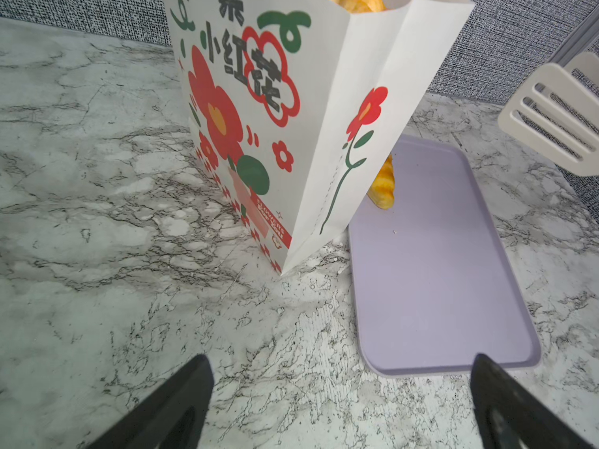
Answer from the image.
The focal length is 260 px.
- the bag near [268, 147] → the tray near [440, 282] length: 29.9 cm
- farther of the tray near [440, 282] and the bag near [268, 147]: the tray
- real length of the tray near [440, 282]: 38.6 cm
